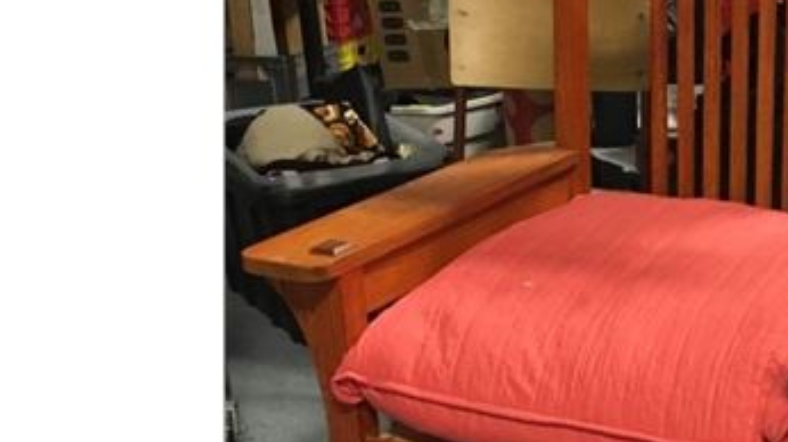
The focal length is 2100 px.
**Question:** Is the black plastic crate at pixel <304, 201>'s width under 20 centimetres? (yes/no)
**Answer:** no

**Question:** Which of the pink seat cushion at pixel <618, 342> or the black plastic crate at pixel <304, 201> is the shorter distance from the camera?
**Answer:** the pink seat cushion

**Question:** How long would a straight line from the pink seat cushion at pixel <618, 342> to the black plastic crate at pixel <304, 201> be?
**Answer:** about 131.3 centimetres

